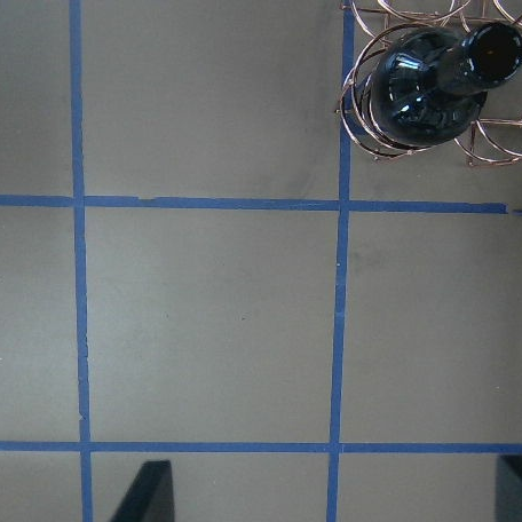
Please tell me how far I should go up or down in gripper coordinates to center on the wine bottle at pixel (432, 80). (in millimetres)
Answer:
152 mm up
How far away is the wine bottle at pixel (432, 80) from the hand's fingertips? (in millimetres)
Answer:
219 mm
